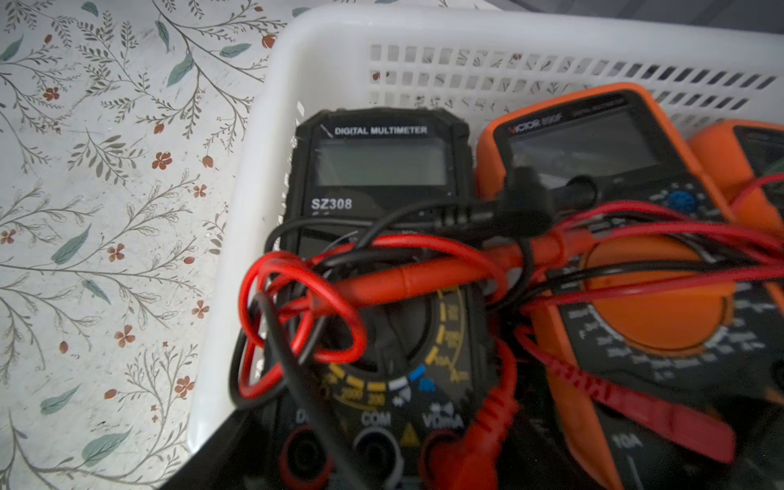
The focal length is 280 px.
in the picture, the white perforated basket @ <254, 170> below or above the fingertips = above
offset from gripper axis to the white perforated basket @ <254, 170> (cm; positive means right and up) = -6, +6
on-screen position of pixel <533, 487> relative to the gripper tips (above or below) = below
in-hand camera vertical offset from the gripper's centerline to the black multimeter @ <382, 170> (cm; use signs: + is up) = +6
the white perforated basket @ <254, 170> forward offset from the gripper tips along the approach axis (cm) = 7
